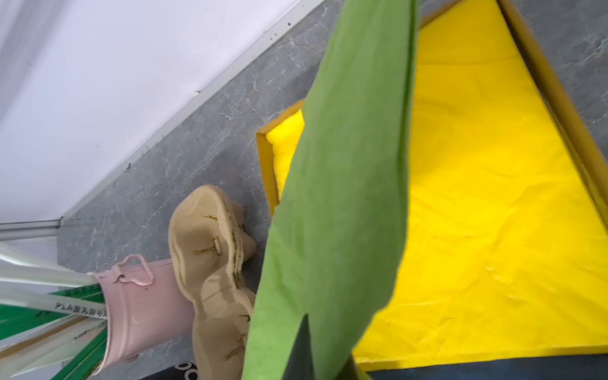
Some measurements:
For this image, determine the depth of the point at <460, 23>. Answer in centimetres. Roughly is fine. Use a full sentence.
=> Looking through the camera, the point at <460, 23> is about 17 centimetres away.
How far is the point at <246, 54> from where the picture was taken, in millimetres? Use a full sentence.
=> Seen from the camera, the point at <246, 54> lies at a depth of 366 millimetres.
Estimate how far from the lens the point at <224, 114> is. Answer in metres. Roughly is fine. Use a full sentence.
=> The point at <224, 114> has a depth from the camera of 0.38 metres.
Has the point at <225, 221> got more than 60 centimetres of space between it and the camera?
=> No
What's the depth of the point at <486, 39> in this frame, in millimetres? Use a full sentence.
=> From the viewpoint of this photo, the point at <486, 39> is 166 millimetres away.
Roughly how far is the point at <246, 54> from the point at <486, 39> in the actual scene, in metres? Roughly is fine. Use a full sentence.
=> As the crow flies, the point at <246, 54> to the point at <486, 39> is 0.28 metres.
